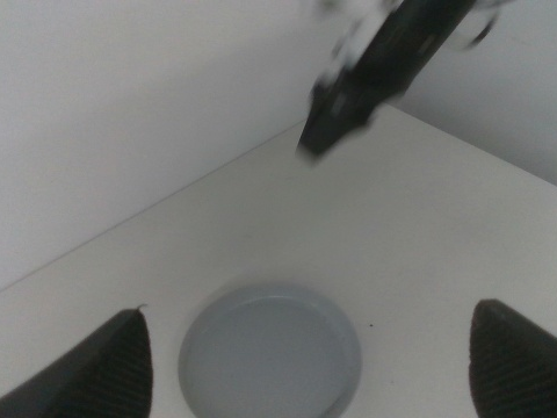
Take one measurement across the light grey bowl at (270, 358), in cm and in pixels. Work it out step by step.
Physical size ≈ 19.5 cm
Edge pixels: (181, 351), (359, 351)
Size in the image = 359 - 181 = 178 px
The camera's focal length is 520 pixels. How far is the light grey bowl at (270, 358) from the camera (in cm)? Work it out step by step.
Distance from the camera = focal length × physical size / size in the image = 520 × 19.5 / 178 = 57.0 cm
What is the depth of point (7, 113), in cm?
53.4
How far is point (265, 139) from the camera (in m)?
0.847
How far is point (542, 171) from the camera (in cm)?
89.1
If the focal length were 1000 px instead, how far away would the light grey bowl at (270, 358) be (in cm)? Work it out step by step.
Distance from the camera = focal length × physical size / size in the image = 1000 × 19.5 / 178 = 109.6 cm
